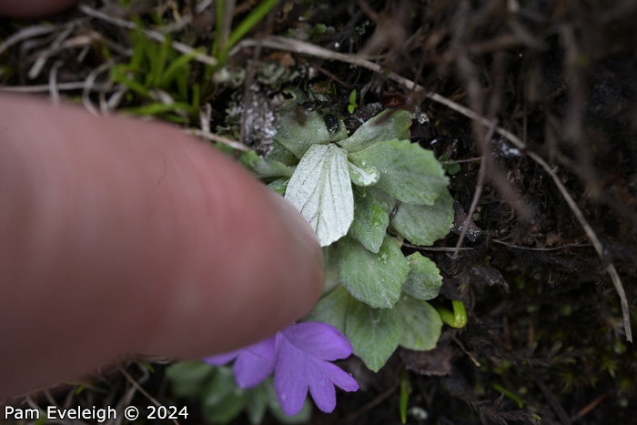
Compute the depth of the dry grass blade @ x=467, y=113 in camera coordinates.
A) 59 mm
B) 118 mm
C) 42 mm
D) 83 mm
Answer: A
